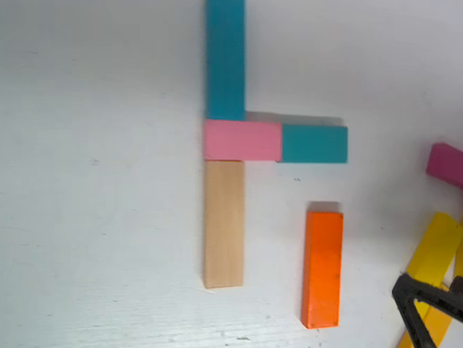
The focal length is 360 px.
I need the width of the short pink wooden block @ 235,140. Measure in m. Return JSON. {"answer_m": 0.028}
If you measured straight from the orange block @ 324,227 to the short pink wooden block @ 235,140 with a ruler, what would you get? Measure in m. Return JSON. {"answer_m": 0.100}
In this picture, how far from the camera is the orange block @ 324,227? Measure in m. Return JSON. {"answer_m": 0.296}
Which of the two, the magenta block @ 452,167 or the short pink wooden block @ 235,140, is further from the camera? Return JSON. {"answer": "magenta block"}
